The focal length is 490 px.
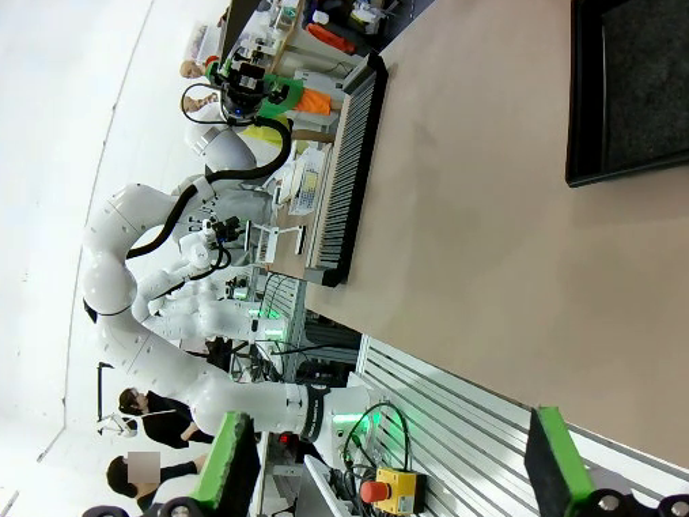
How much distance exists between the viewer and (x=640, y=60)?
30.9 cm

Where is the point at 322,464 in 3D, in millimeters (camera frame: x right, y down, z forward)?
(-63, 541, 1214)

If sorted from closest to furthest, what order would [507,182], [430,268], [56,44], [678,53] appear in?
[678,53] → [507,182] → [430,268] → [56,44]

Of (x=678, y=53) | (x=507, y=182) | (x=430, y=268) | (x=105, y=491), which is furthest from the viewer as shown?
(x=105, y=491)

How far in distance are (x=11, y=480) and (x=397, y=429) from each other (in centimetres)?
443.1

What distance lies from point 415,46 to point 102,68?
5079 millimetres

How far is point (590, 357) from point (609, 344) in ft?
0.07

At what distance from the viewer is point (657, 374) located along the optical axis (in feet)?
0.88

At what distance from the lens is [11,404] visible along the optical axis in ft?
15.61

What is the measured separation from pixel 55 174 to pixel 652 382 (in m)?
5.69

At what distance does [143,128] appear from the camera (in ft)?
16.27

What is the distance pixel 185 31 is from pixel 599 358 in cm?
564.1

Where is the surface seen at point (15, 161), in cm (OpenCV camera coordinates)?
(-367.2, -111.6, 452.8)

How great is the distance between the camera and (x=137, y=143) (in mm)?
4971

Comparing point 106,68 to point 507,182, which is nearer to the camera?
point 507,182

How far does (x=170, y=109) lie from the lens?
16.472 feet

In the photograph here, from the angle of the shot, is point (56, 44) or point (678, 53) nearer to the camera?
point (678, 53)

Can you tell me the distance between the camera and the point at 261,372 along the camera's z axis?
7.687 ft

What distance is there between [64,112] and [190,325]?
3.99 m

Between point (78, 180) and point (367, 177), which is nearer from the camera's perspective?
point (367, 177)

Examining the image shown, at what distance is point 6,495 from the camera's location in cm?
318.3

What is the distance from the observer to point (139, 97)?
4884 mm

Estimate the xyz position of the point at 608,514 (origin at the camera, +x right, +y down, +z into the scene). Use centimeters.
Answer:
(5.5, 5.4, 8.3)
